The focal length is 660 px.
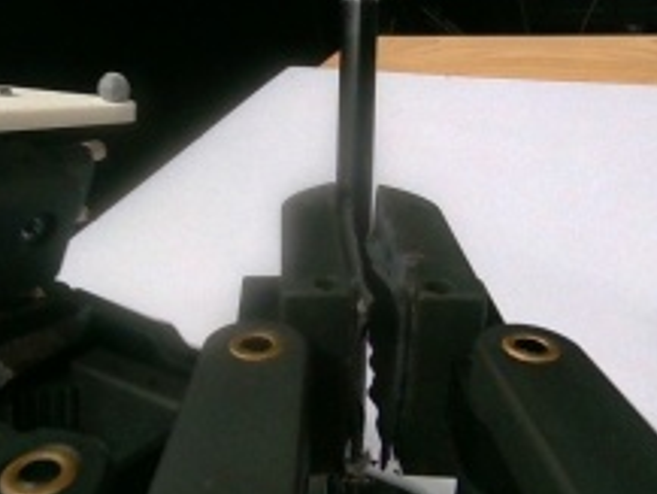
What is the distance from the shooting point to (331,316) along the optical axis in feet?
0.260

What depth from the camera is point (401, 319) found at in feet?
0.262

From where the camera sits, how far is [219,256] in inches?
17.55

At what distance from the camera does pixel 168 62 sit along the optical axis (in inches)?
47.70

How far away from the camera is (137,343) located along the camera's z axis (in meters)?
0.163

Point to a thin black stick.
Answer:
(352,80)

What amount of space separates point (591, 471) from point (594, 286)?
0.275 metres

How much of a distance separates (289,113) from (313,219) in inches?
19.56

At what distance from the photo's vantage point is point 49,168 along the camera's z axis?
155mm

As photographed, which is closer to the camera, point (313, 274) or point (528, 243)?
point (313, 274)

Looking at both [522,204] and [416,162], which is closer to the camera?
[522,204]

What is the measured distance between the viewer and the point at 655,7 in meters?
1.513

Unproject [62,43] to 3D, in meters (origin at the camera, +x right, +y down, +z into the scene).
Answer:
(-0.446, -0.340, 1.060)

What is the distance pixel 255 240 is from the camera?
0.445m

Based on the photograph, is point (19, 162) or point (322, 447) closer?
point (322, 447)

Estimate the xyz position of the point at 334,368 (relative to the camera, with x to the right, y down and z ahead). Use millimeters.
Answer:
(1, 15, 81)

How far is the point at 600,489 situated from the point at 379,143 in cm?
43.7

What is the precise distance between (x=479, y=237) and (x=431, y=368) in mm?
295
